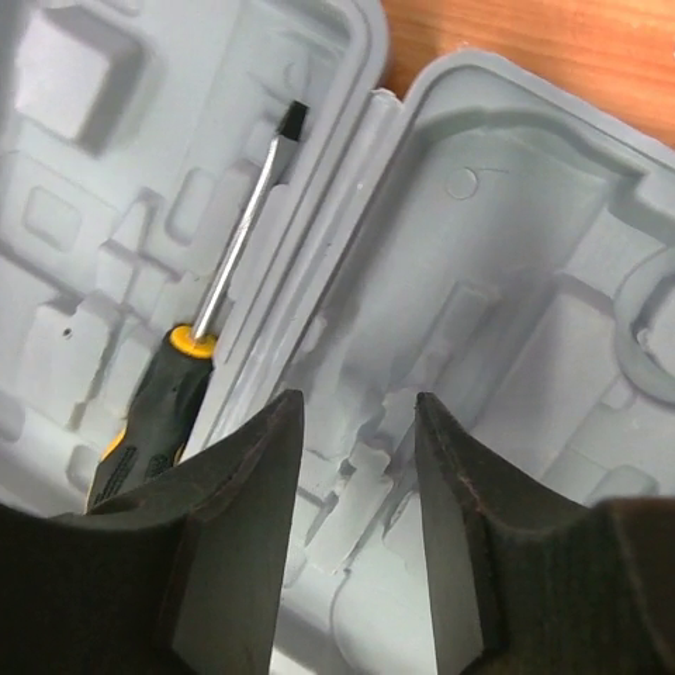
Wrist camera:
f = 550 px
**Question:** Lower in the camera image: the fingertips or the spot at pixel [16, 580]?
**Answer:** the spot at pixel [16, 580]

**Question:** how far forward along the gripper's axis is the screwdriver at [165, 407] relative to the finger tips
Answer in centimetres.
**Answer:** 0.8 centimetres

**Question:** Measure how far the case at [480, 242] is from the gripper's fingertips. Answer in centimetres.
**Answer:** 5.6 centimetres

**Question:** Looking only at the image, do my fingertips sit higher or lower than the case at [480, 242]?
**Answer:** lower

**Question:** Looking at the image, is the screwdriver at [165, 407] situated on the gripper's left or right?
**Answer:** left

